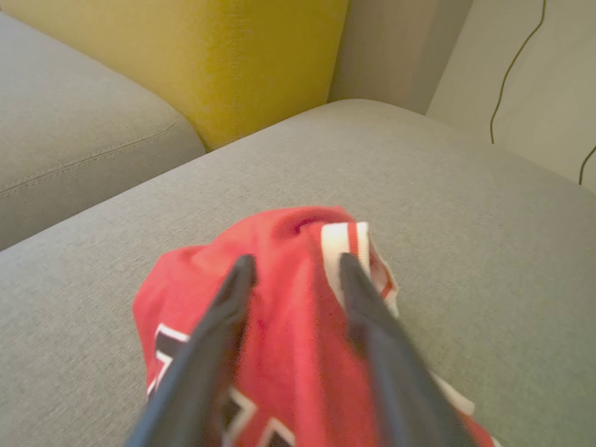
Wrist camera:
Looking at this photo, what's the depth of point 422,39 (millimeters)? Answer: 557
How far does point 422,39 sit from point 110,303 (millimeters)? Answer: 635
Estimate the camera's range to point 205,172. Use millimeters. Answer: 328
Which is the far one, point 474,261 or point 10,185? Answer: point 10,185
Quick one: depth of point 513,430 (millimeters)? Answer: 169
What's the distance between point 288,144 and point 513,430 (millimeters)? Answer: 349
Not the pixel distance, the real one: how far is point 205,172 from point 10,185 (millimeters)? Answer: 230
